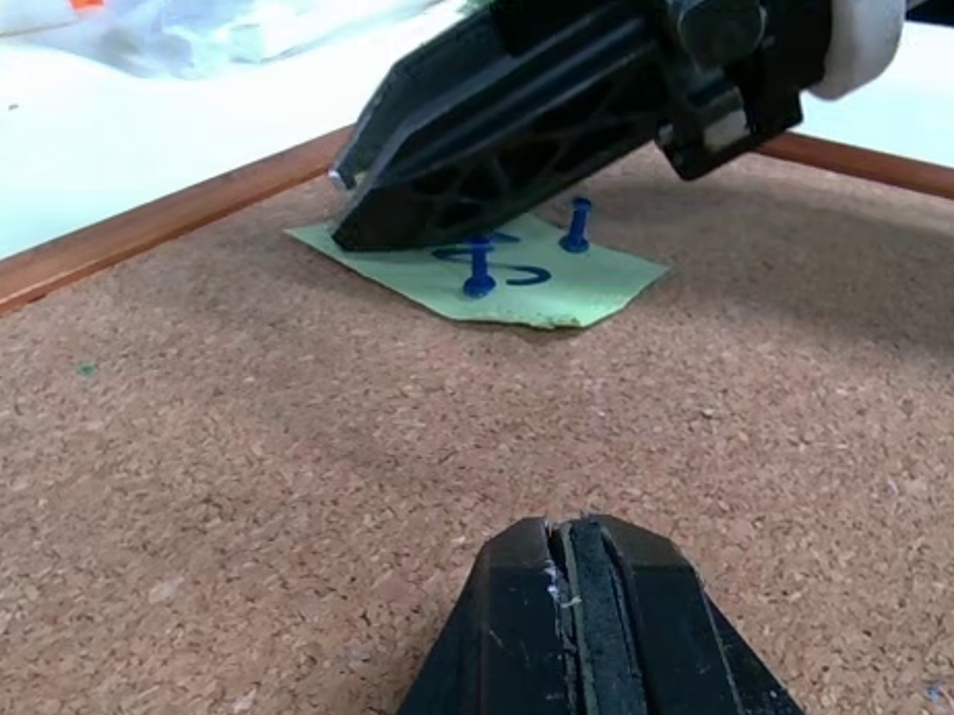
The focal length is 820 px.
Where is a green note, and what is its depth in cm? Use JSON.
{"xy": [593, 284], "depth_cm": 18.8}
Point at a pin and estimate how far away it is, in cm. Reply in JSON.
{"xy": [575, 242], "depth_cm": 20.1}
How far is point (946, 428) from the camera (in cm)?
15.0
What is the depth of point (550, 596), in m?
0.07
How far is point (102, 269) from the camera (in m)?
0.19
